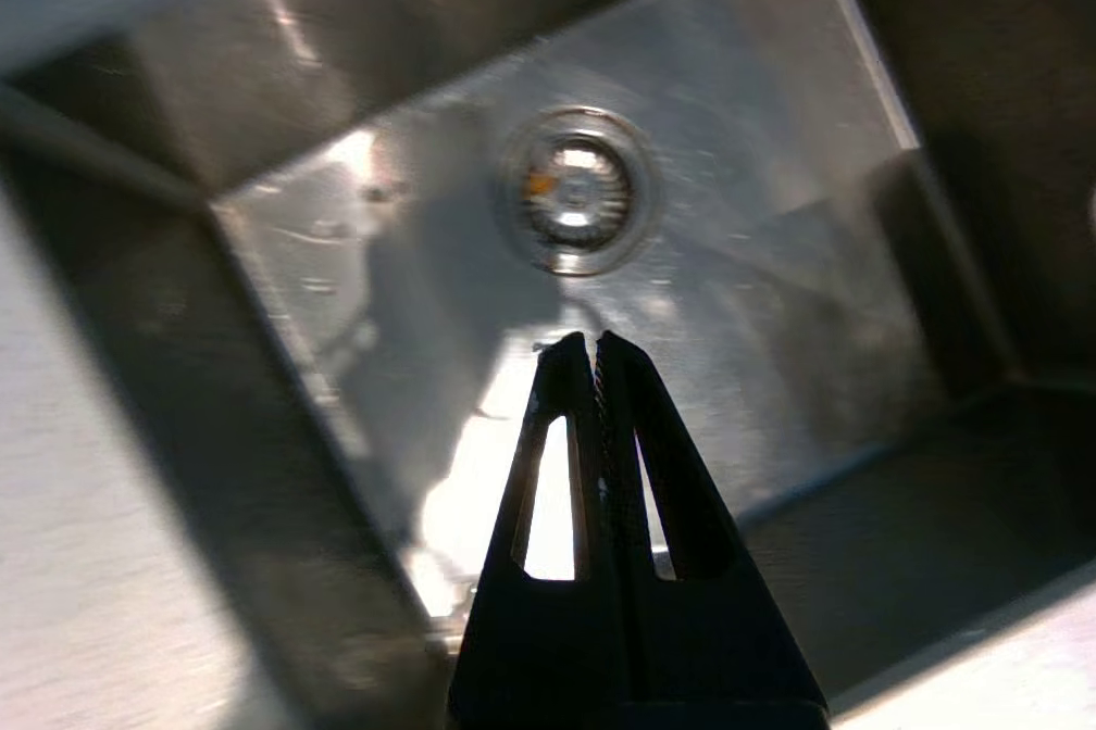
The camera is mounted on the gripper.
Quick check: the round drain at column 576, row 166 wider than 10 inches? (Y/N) N.
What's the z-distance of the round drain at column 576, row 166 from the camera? The z-distance from the camera to the round drain at column 576, row 166 is 19.3 inches.
